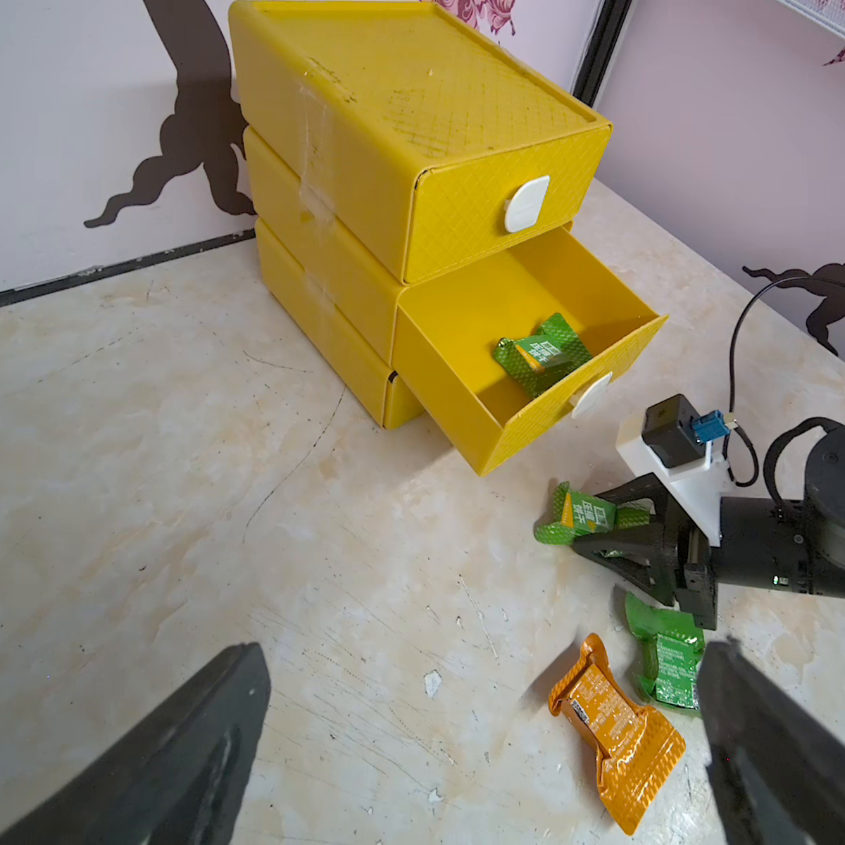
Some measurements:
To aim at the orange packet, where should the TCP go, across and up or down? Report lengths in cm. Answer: 10.6 cm to the right; 22.8 cm down
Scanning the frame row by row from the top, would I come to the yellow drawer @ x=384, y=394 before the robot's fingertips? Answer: yes
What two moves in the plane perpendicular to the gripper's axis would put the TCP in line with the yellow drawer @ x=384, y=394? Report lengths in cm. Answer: 6.7 cm to the left; 7.1 cm down
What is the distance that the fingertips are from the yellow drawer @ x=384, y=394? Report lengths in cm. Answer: 28.6 cm
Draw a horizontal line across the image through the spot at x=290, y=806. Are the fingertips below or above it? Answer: above
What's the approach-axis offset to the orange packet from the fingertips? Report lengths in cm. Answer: 11.5 cm
